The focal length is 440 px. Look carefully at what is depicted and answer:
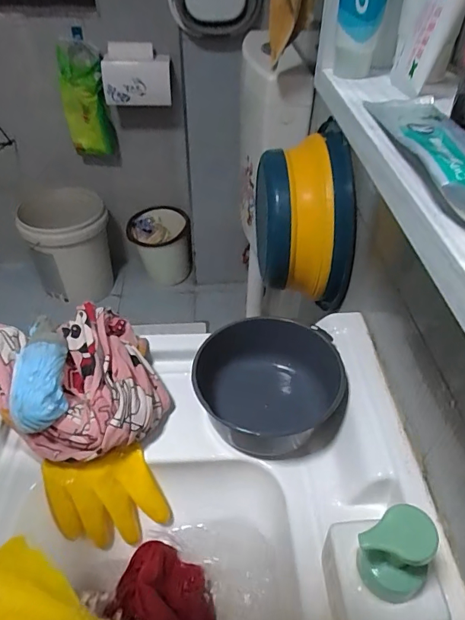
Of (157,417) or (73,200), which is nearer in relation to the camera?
(157,417)

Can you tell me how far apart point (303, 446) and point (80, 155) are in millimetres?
1434

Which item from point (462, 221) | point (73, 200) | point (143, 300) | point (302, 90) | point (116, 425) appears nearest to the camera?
point (462, 221)

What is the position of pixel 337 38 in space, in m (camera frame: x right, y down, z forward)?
(0.069, -0.180, 0.295)

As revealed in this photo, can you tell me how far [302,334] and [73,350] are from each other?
0.267 metres

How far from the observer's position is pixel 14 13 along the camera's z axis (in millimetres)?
1363

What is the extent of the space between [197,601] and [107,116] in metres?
1.457

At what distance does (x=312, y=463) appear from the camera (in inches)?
18.66

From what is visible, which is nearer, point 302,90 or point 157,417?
point 157,417

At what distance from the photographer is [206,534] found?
49.6cm

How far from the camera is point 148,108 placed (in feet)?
4.866

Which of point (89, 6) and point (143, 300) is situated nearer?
point (89, 6)

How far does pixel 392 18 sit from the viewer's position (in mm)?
298

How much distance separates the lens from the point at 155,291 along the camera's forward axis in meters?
1.933

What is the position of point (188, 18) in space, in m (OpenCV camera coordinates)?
(-0.115, -0.762, 1.159)

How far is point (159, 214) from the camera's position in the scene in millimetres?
1784

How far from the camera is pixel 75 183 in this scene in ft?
5.223

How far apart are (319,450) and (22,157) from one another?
153.4 cm

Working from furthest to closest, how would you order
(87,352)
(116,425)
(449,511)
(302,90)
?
(302,90) > (87,352) > (116,425) > (449,511)

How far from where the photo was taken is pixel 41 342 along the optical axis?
1.601 ft

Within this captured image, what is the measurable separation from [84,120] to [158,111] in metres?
0.245

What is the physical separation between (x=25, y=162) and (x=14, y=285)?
481mm

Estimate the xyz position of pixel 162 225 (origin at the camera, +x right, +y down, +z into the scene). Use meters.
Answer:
(-0.280, -0.340, 1.787)
